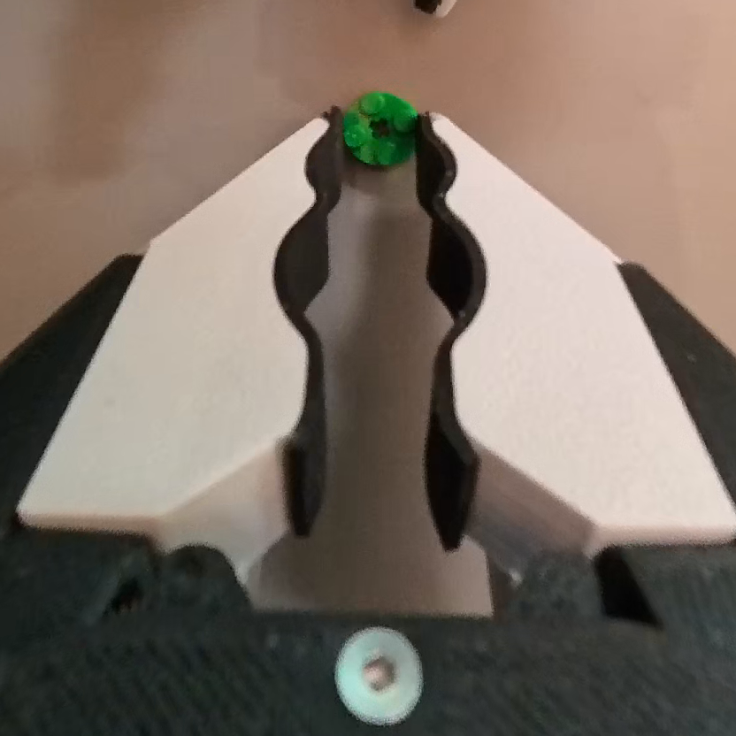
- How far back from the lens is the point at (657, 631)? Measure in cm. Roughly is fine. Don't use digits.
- six centimetres
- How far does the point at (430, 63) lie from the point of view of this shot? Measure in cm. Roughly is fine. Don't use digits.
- fifteen centimetres
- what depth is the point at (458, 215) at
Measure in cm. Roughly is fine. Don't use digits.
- ten centimetres
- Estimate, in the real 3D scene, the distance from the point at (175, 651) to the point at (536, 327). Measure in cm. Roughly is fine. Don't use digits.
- five centimetres
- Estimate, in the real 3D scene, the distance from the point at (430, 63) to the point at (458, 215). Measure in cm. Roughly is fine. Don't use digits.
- seven centimetres
